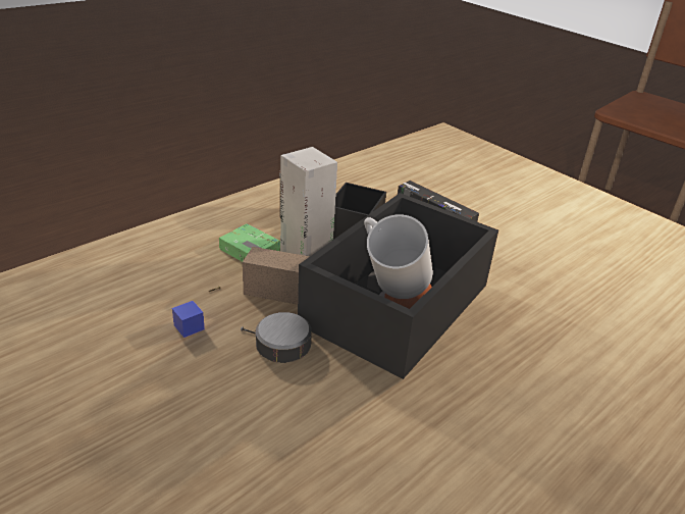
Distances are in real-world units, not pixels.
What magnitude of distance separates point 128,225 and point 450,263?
1.58 meters

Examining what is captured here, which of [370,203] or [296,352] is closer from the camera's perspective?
[296,352]

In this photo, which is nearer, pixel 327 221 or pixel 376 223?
pixel 376 223

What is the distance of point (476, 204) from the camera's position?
1413 mm

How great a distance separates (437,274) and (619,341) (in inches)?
12.96

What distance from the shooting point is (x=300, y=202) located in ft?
3.53

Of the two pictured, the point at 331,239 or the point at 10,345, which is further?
the point at 331,239

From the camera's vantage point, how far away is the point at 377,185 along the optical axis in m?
1.46

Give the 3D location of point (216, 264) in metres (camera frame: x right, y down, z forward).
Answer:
(-0.227, 0.014, 1.167)

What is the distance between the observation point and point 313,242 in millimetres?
1126

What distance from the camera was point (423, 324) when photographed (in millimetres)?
937

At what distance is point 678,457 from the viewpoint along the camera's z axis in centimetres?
85.7

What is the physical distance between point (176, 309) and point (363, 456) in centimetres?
37.5

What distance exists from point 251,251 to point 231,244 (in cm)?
10.1

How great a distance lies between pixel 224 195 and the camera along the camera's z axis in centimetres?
263.6

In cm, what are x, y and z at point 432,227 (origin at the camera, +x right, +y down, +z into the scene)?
(16.4, -5.3, 115.8)

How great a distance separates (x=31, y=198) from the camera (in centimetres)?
252.4
